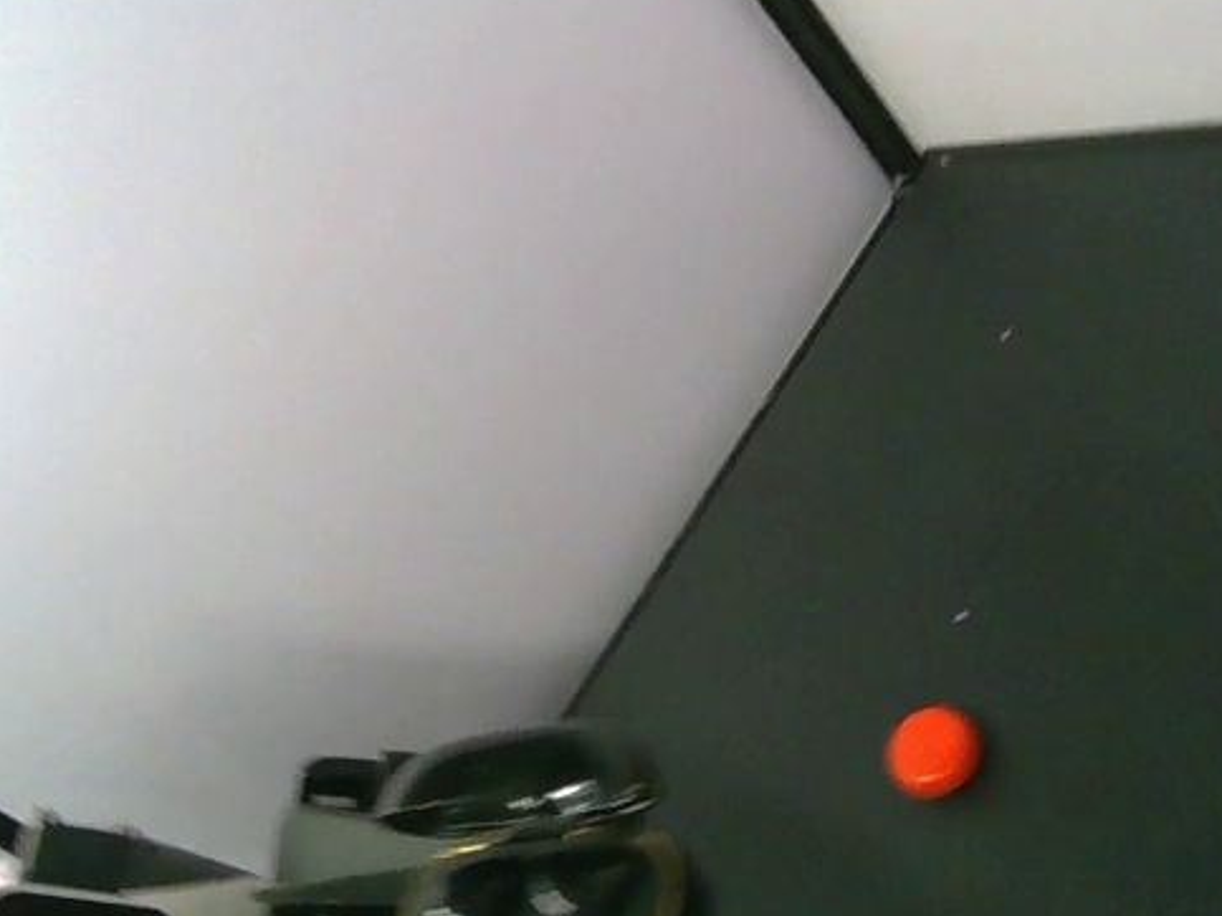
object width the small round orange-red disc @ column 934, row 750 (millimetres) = 53
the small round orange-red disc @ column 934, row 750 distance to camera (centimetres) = 58.9
